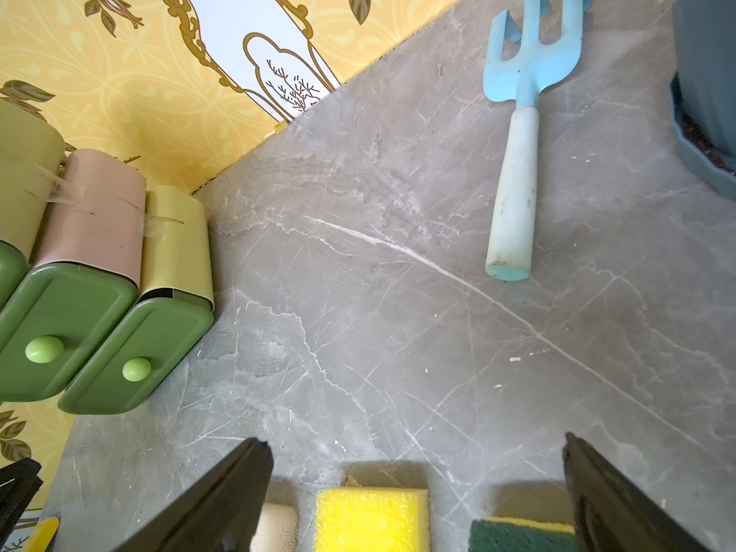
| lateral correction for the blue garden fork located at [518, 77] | Right |
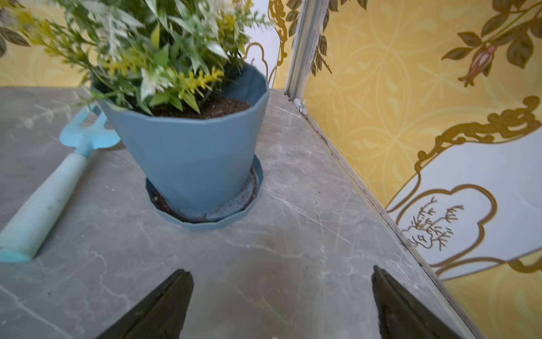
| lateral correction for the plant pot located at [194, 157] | Left |
